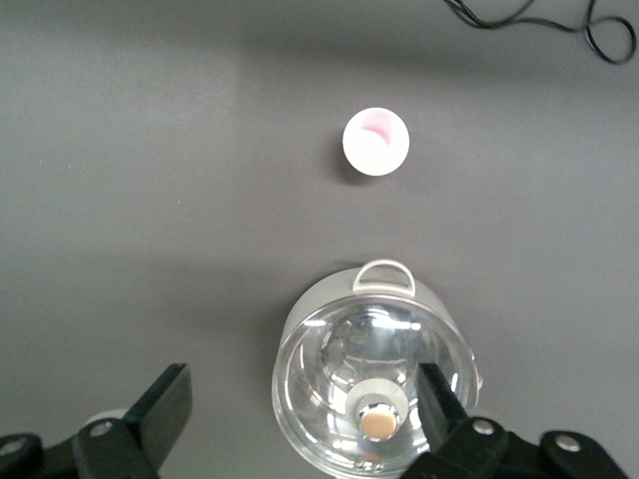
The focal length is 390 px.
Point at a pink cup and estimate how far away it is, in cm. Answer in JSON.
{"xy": [376, 140], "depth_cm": 52.1}
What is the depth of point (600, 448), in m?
0.09
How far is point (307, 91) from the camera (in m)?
0.52
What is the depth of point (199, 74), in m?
0.52
